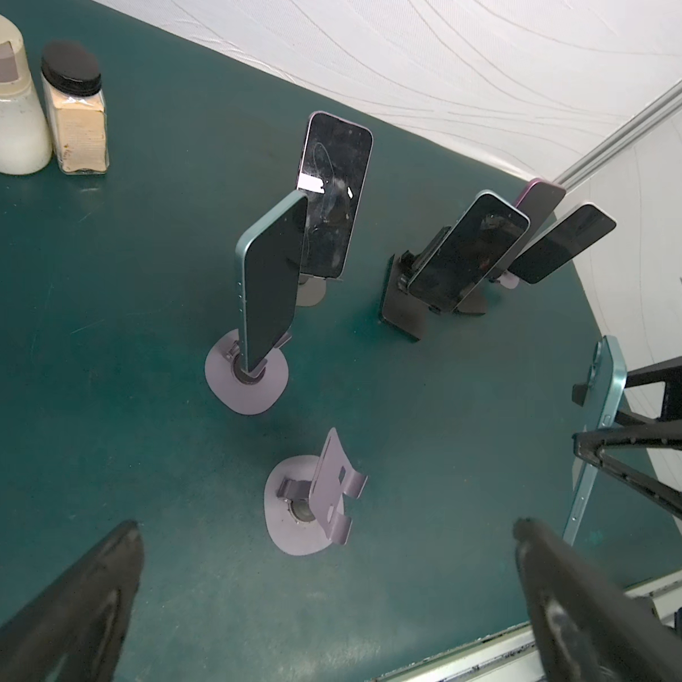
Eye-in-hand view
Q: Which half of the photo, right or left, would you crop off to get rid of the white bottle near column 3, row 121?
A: left
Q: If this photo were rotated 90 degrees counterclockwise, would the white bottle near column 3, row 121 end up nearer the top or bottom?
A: bottom
